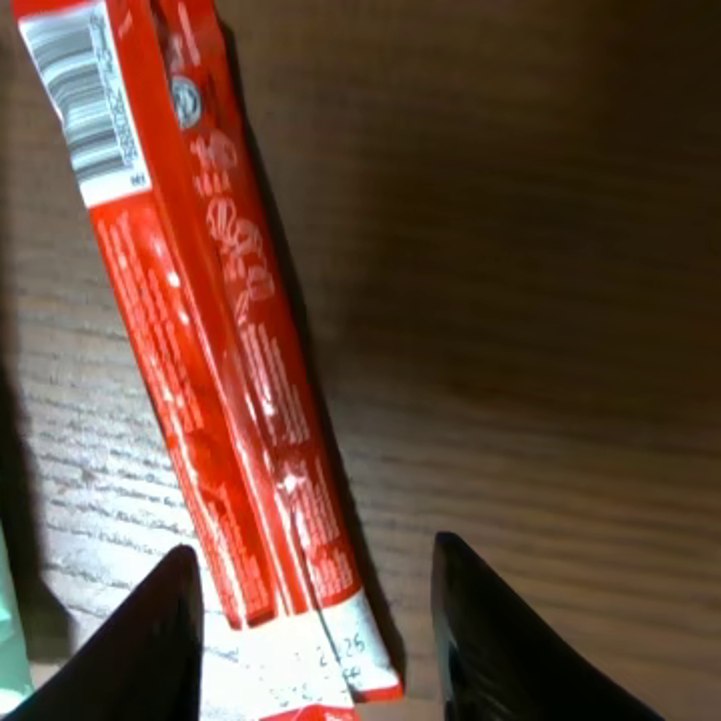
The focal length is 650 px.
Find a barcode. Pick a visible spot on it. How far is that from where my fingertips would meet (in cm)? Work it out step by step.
Where the fingertips would meet: at (299, 596), depth: about 9.5 cm
Barcode: at (69, 37), depth: about 11.0 cm
Ahead = object depth - fingertip depth = 11.0 - 9.5 = 1.5 cm
Right of the fingertips: about -3.9 cm
Down from the fingertips: about -8.9 cm
Straight-line distance = sqrt(ahead^2 + right^2 + down^2) = sqrt(1.5^2 + (-3.9)^2 + (-8.9)^2) = 9.8 cm
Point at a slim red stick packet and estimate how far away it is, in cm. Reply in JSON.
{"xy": [131, 53], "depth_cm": 10.9}
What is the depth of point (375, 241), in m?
0.119
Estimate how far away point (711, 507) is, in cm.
12.7
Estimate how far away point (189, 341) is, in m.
0.118
